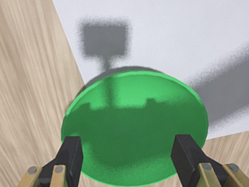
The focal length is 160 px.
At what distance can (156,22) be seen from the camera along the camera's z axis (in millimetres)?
181

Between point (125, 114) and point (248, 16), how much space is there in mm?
178

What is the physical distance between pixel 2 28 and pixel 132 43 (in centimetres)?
14.4

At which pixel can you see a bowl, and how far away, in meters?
(134, 126), 0.232 meters

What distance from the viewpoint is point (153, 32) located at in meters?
0.18

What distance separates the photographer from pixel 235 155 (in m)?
0.28

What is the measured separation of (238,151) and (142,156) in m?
0.17

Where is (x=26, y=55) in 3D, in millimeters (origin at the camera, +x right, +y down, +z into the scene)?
(-116, -45, 180)

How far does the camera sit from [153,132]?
239 mm

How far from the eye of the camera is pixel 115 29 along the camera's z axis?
7.07 inches

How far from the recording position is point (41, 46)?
17.8 centimetres

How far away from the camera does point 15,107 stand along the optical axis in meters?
0.21

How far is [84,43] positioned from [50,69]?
0.05 m

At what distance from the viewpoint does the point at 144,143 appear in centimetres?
24.6

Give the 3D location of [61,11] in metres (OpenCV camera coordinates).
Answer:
(-0.067, -0.086, 0.167)
